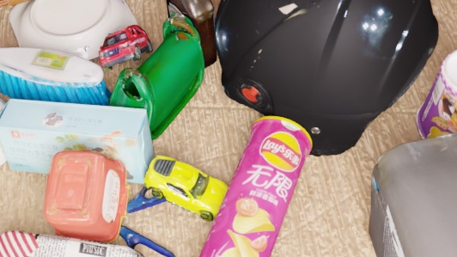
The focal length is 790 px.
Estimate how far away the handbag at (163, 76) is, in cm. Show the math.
Opposite edges: (187, 18), (113, 106)
Actual span ~ 13.8 cm
Span in pixels = sqrt((187 - 113)**2 + (106 - 18)**2) = 115 px
Distance from the camera = focal length * actual span / span in pixels = 790 * 13.8 / 115 = 94.8 cm
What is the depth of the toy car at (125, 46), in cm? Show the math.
Opposite edges: (97, 60), (149, 38)
Actual span ~ 7.1 cm
Span in pixels = sqrt((149 - 97)**2 + (60 - 38)**2) = 56 px
Distance from the camera = focal length * actual span / span in pixels = 790 * 7.1 / 56 = 100.2 cm
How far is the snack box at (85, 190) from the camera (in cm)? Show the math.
Opposite edges: (87, 150), (87, 240)
Actual span ~ 9.6 cm
Span in pixels = 240 - 150 = 90 px
Distance from the camera = focal length * actual span / span in pixels = 790 * 9.6 / 90 = 84.3 cm
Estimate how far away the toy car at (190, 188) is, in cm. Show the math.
Opposite edges: (147, 168), (221, 204)
Actual span ~ 9.1 cm
Span in pixels = sqrt((221 - 147)**2 + (204 - 168)**2) = 82 px
Distance from the camera = focal length * actual span / span in pixels = 790 * 9.1 / 82 = 87.7 cm
